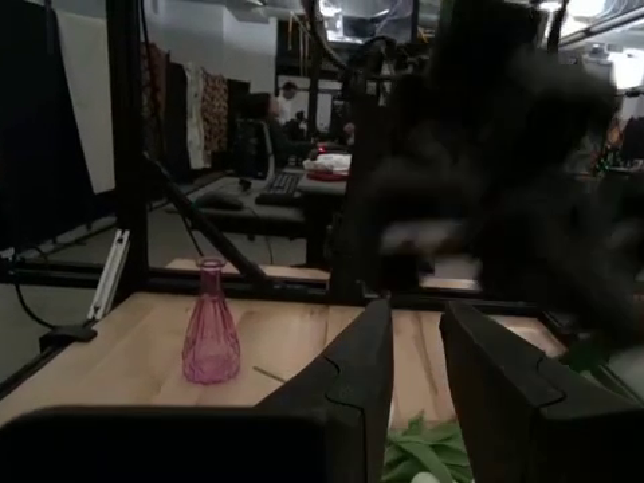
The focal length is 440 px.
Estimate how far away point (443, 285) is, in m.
0.871
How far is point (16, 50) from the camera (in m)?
2.581
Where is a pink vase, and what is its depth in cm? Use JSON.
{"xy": [209, 350], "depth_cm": 51.9}
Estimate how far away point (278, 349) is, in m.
0.603
